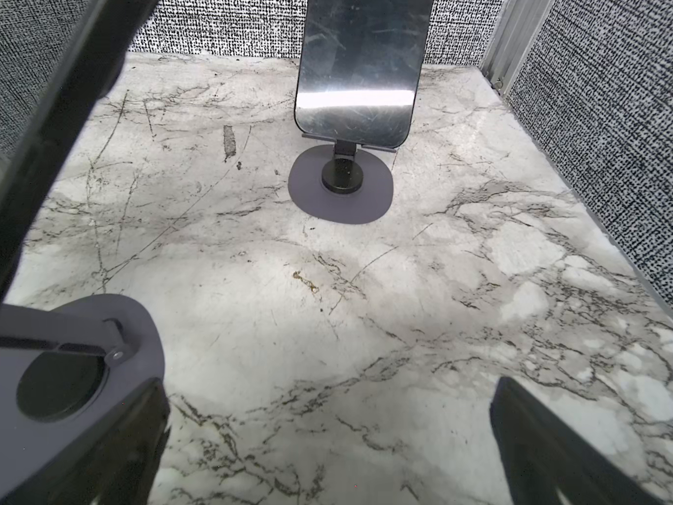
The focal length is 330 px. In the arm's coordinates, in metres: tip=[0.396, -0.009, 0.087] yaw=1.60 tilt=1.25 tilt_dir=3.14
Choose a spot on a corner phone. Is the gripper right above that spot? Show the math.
Corner phone: pixel (359, 37)
Where the gripper would land: (320, 459)
Error right in the image ≈ 0.010 m
Error up in the image ≈ 0.173 m
Image right, in the arm's axes = (cos(yaw), sin(yaw)) = (cos(1.60), sin(1.60)) = (-0.029, 1.000)
Image up, in the arm's axes = (-sin(yaw), cos(yaw)) = (-1.000, -0.029)
Move = error right · image right + error up · image up = 0.010 · (-0.029, 1.000) + 0.173 · (-1.000, -0.029) = (-0.173, 0.005) m
Goal = tip + move = (0.396, -0.009) + (-0.173, 0.005) = (0.223, -0.004) m
Length of the move = √((-0.173)² + 0.005²) = 0.173 m
Lined up (within 0.02 m)? 0.173 ≥ 0.02, so no
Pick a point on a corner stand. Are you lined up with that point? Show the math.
Corner stand: pixel (342, 192)
Where the gripper would land: (320, 459)
Error right in the image ≈ 0.010 m
Error up in the image ≈ 0.159 m
Image right, in the arm's axes = (cos(yaw), sin(yaw)) = (cos(1.60), sin(1.60)) = (-0.029, 1.000)
Image up, in the arm's axes = (-sin(yaw), cos(yaw)) = (-1.000, -0.029)
Move = error right · image right + error up · image up = 0.010 · (-0.029, 1.000) + 0.159 · (-1.000, -0.029) = (-0.159, 0.005) m
Goal = tip + move = (0.396, -0.009) + (-0.159, 0.005) = (0.237, -0.004) m
Length of the move = √((-0.159)² + 0.005²) = 0.159 m
Lined up (within 0.02 m)? 0.159 ≥ 0.02, so no
